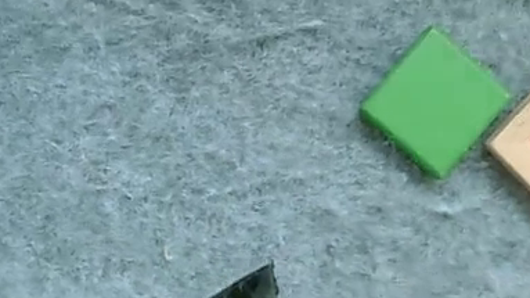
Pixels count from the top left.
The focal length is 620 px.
| the green square width, estimated | 3.6 centimeters |
| the grey tabletop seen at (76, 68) distance from lens | 20.9 centimeters |
| direct distance the green square seen at (435, 100)–the grey tabletop | 11.8 centimeters |
